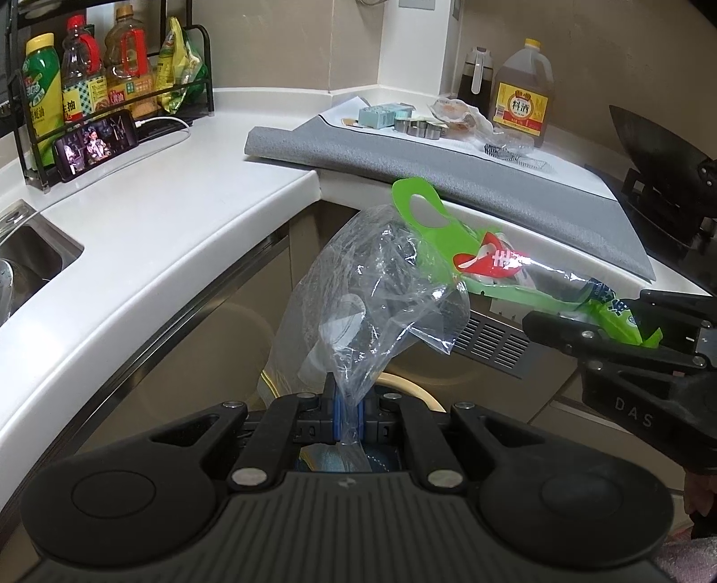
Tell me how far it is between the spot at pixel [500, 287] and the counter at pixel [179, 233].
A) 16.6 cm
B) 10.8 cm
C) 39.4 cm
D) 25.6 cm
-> D) 25.6 cm
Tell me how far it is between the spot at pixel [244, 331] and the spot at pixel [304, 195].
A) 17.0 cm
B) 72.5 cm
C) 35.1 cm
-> A) 17.0 cm
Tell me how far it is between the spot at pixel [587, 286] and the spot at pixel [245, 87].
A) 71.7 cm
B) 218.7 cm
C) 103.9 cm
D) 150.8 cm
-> A) 71.7 cm
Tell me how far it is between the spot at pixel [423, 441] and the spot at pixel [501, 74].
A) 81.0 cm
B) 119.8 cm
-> A) 81.0 cm
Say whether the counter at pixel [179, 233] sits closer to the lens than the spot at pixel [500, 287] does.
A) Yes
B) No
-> B) No
